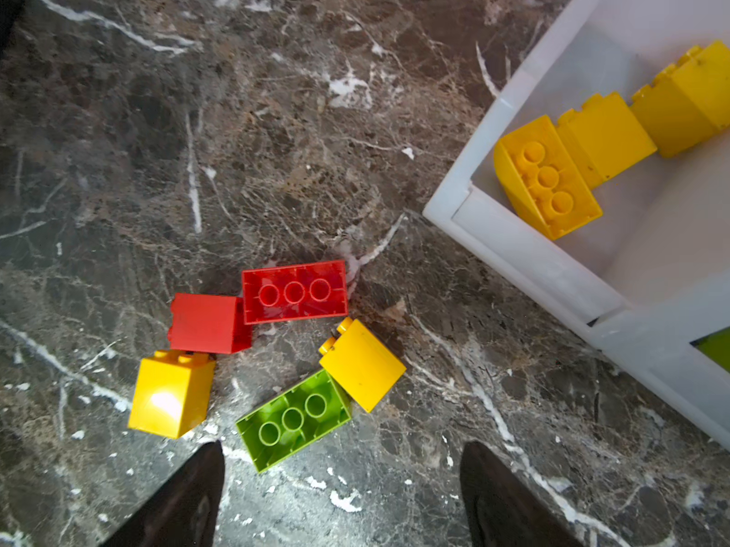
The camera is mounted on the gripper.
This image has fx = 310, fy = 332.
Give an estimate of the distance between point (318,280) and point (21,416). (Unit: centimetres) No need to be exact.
24
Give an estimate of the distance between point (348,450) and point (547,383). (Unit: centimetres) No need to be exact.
13
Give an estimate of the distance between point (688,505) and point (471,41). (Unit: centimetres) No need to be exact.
30
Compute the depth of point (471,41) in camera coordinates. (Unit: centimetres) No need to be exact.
23
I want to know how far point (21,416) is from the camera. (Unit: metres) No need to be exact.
0.20
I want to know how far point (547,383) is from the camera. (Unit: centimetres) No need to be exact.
20
